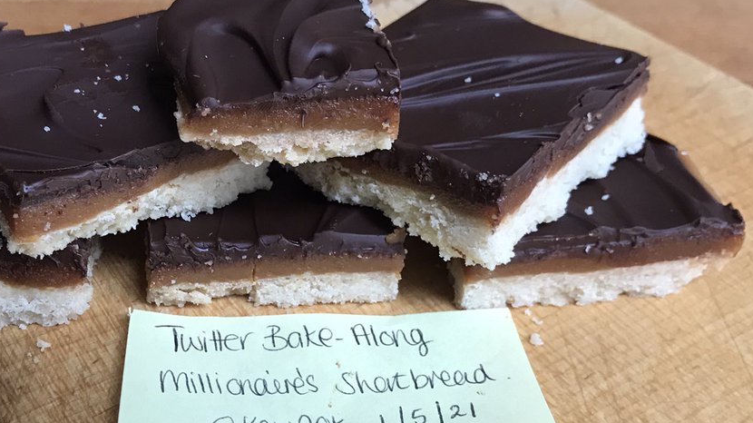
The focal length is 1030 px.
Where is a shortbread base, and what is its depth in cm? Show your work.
Location: (474, 225)
Edge pixels: (308, 182), (641, 143)
Size in pixels = sqrt((641 - 308)^2 + (182 - 143)^2) = 335 px
True size: about 6.4 cm
Distance = focal length * true size / size in pixels = 1030 * 6.4 / 335 = 19.7 cm
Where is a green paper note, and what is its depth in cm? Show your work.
Location: (324, 390)
Edge pixels: (121, 397), (536, 384)
Size in pixels = sqrt((536 - 121)^2 + (397 - 384)^2) = 415 px
True size: about 7.5 cm
Distance = focal length * true size / size in pixels = 1030 * 7.5 / 415 = 18.6 cm
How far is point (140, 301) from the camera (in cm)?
20.1
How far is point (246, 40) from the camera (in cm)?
18.9
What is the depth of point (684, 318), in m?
0.200
